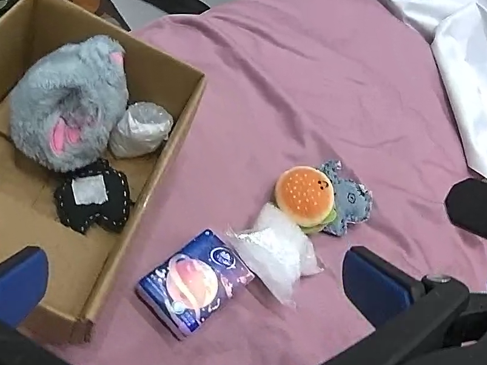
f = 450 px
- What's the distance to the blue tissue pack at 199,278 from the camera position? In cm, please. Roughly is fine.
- 30 cm.
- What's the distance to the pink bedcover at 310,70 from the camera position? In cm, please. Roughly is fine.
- 47 cm.
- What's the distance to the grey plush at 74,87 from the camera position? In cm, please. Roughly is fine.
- 28 cm.
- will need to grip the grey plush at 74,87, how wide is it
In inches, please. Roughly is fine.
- 3 in.
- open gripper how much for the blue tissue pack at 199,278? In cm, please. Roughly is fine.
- 5 cm.
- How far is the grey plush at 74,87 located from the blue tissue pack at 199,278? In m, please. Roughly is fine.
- 0.15 m.
